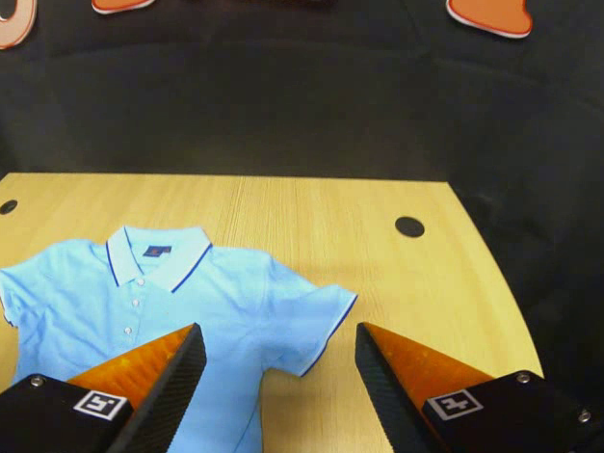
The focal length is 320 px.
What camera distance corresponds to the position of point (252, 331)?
0.331m

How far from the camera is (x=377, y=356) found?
12.0cm

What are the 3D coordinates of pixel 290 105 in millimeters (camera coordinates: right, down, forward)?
(-16, -217, 456)

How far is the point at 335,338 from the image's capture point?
0.332 meters

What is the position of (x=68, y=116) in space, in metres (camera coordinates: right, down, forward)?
(-0.446, -0.229, 0.430)

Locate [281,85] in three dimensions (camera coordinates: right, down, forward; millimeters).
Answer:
(-28, -244, 426)

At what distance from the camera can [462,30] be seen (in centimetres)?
32.8

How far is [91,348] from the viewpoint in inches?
10.87

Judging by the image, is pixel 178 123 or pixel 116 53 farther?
pixel 178 123

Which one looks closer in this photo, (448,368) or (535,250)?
(448,368)

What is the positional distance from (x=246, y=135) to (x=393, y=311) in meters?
0.390

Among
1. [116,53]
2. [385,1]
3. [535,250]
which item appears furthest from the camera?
[535,250]

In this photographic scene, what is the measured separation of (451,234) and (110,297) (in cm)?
52.0

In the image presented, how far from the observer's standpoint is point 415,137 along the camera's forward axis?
505 mm

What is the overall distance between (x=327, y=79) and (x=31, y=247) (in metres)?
0.593

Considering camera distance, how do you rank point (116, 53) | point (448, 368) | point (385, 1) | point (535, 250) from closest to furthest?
point (448, 368) → point (385, 1) → point (116, 53) → point (535, 250)

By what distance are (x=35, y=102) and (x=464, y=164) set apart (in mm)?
881

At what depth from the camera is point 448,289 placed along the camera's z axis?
0.385m

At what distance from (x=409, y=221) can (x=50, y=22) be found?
0.741 m

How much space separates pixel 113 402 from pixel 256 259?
0.340 m

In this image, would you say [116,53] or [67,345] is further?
[116,53]

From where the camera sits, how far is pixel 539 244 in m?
0.538

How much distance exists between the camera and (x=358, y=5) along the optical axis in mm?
314
